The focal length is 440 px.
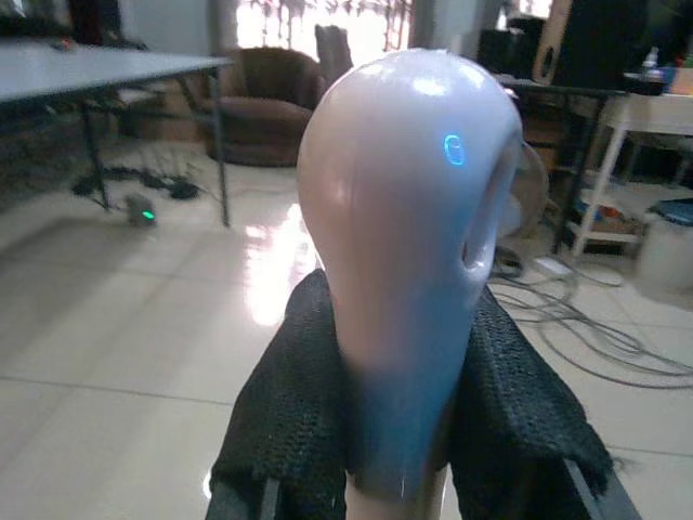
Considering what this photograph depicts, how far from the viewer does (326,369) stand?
0.065 metres

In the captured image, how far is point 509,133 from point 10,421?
1134 millimetres

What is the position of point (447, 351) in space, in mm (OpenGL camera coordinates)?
(13, -12, -60)

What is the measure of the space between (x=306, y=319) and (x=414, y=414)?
0.072ft

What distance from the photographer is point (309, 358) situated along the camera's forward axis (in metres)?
0.066

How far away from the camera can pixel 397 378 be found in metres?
0.061

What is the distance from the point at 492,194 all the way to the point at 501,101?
0.014 m

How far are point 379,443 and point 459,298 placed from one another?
28 millimetres

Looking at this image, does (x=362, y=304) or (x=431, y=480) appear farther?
(x=431, y=480)

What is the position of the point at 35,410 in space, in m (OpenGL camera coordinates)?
(-0.654, -0.305, -0.909)

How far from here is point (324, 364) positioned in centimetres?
6.5

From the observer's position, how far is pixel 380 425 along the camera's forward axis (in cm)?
6.6

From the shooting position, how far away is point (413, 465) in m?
0.072

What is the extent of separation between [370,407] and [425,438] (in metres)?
0.011

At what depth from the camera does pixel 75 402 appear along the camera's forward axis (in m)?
0.931

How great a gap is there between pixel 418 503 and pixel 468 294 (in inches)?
1.83

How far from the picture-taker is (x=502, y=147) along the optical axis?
62 millimetres

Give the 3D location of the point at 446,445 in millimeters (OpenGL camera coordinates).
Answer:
(16, -31, -74)

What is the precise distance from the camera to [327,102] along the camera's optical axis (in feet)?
0.214
